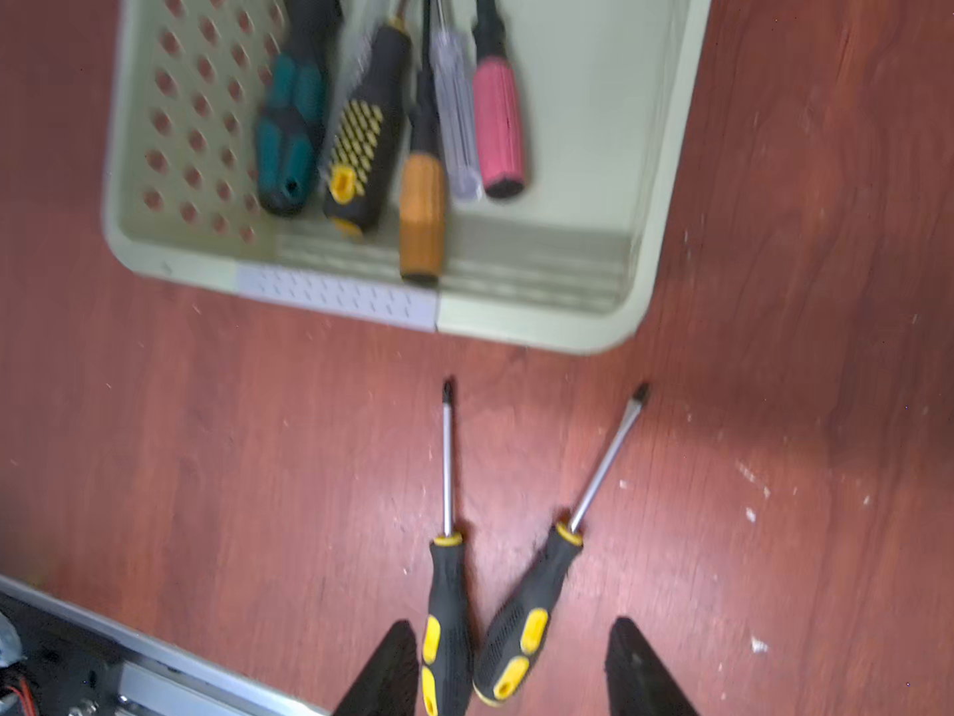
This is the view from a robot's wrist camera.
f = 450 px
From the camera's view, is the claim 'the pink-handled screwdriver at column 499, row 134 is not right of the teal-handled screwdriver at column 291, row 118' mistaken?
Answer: yes
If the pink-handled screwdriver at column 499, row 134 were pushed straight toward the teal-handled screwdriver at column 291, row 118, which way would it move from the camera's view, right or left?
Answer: left
